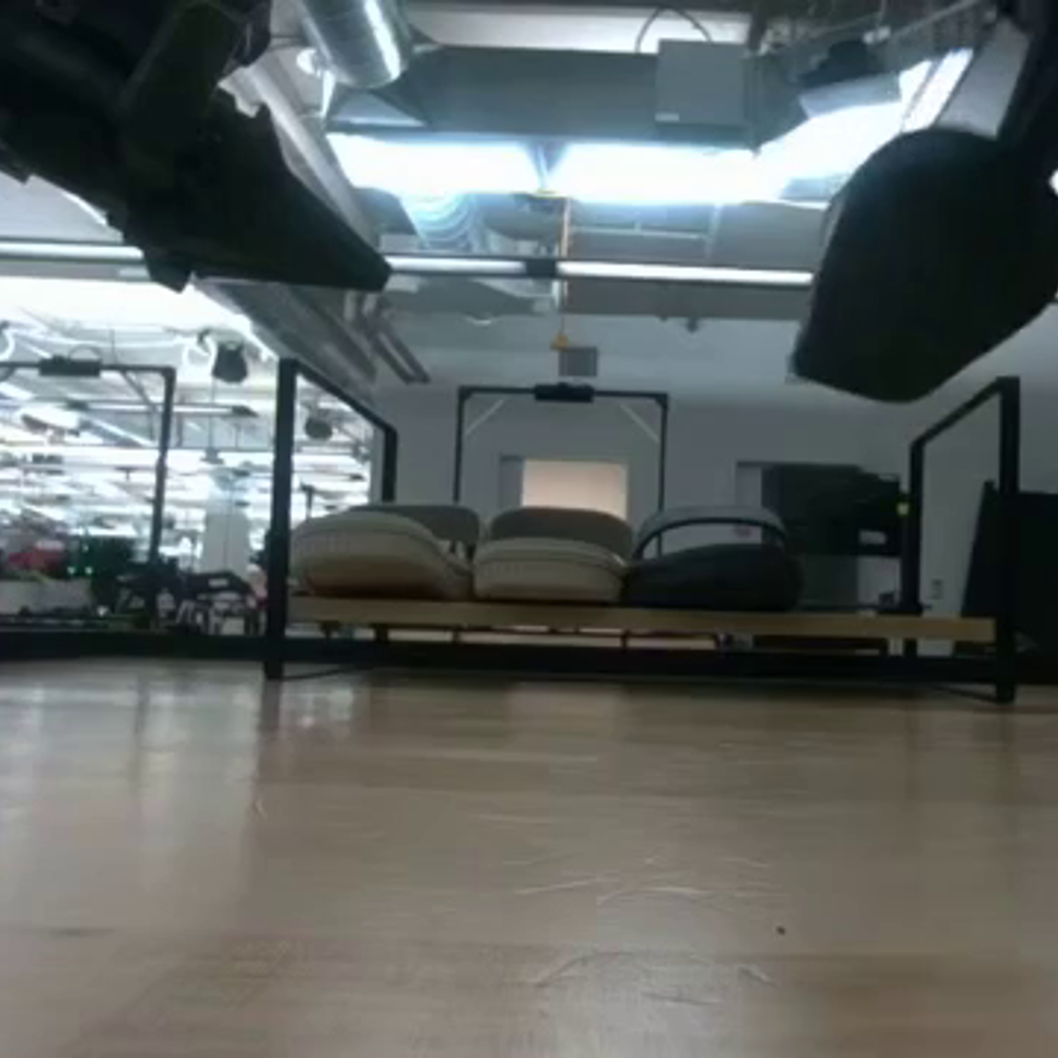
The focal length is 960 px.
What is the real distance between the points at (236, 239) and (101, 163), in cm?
5.1
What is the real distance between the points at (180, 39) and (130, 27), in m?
0.073
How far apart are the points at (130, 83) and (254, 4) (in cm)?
10.2
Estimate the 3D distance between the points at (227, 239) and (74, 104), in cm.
6.5
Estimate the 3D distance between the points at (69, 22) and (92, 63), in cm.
1.6
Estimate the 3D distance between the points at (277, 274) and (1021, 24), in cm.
33.2
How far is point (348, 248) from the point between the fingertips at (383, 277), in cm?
2.0
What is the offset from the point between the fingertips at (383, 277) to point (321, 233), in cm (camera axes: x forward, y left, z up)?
-2.3, 1.9, 1.2
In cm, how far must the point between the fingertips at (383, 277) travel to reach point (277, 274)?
4.3
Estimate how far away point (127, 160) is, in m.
0.298
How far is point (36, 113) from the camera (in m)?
0.341
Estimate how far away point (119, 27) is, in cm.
34.8
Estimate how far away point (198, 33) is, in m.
0.300
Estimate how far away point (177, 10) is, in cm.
29.7
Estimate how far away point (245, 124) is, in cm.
35.9
